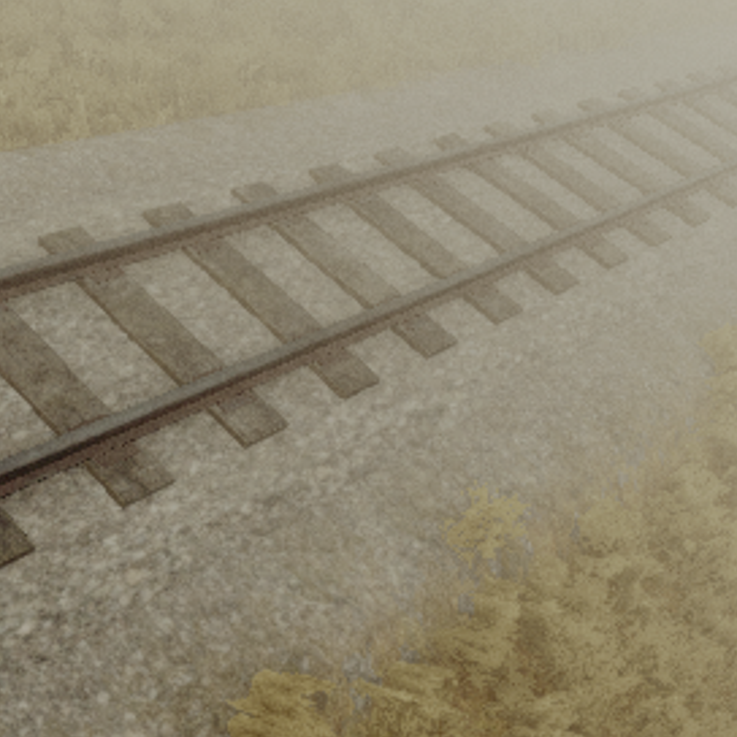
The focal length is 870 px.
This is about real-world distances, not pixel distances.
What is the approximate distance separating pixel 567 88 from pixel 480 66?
1.28 m

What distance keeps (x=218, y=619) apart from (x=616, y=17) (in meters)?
14.3

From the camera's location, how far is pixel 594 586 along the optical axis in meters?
6.52

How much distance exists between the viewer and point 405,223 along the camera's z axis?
9051mm

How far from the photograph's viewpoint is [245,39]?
1183cm

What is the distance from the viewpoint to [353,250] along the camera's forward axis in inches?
333

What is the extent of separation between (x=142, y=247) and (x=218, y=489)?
7.96ft

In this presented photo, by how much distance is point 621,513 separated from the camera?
7.19m

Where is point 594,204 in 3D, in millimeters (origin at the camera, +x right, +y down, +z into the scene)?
(2439, -1726, 11054)

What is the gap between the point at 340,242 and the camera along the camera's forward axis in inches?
333

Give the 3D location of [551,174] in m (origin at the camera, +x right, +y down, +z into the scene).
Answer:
(1.99, -2.12, 11.28)

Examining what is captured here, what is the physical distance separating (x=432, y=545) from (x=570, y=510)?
159 centimetres

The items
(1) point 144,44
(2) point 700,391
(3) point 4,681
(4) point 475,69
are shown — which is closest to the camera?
(3) point 4,681

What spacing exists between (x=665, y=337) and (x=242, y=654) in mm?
6326

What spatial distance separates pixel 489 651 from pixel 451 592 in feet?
1.89

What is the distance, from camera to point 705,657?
6.46 meters

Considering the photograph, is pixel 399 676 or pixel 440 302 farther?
pixel 440 302

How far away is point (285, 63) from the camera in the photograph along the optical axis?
37.7 ft

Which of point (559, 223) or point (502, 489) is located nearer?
point (502, 489)

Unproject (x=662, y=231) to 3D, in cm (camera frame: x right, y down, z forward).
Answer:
(319, -140, 1109)

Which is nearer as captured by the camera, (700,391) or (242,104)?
(700,391)

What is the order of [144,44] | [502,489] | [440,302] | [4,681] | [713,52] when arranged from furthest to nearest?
[713,52]
[144,44]
[440,302]
[502,489]
[4,681]

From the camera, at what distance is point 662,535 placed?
7687 mm
